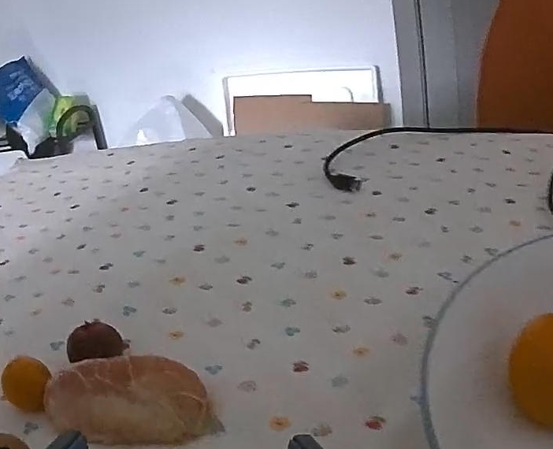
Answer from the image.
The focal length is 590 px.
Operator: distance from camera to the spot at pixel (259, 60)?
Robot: 173.1 centimetres
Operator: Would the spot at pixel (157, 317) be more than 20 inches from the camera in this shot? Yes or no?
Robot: no
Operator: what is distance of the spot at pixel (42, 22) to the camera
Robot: 182.7 centimetres
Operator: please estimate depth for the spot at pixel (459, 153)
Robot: 43.6 centimetres
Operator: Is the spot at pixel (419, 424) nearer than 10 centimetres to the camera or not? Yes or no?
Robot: no
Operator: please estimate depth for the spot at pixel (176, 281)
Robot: 32.0 centimetres
